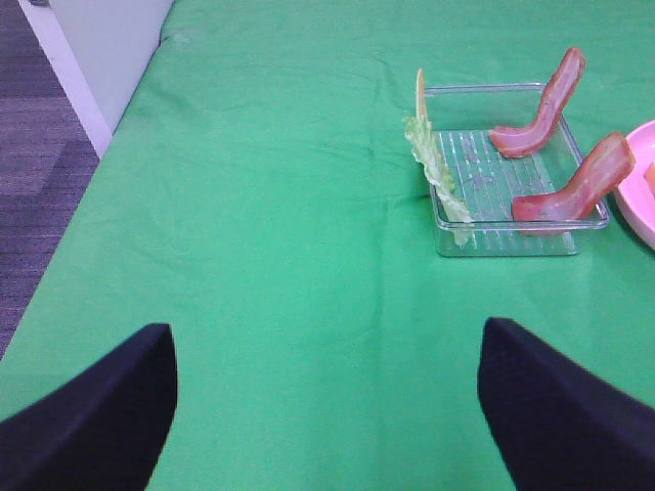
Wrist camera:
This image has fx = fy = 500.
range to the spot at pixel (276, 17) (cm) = 74
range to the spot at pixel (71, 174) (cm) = 165
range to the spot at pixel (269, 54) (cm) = 67
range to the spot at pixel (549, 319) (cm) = 40
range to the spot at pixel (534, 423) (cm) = 9
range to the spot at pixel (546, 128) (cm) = 51
